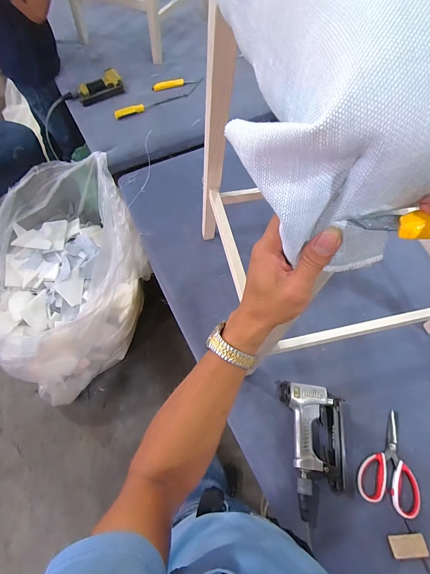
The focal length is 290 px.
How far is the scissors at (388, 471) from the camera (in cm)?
60.4
